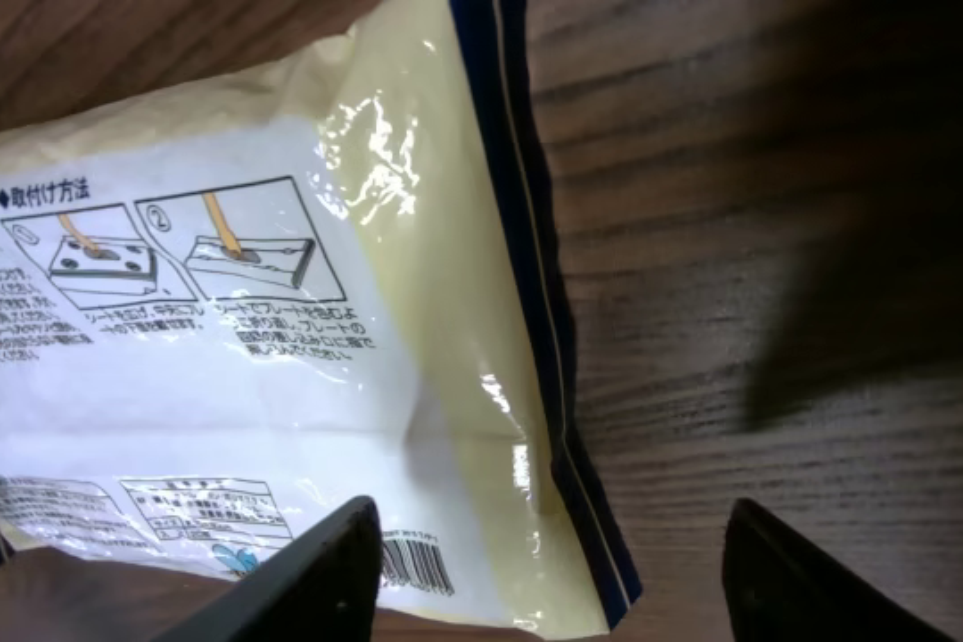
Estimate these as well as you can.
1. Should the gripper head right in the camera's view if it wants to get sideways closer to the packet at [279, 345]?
no
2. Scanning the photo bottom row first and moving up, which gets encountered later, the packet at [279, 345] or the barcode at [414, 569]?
the packet
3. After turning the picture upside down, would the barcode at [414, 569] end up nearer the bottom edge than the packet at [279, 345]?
no
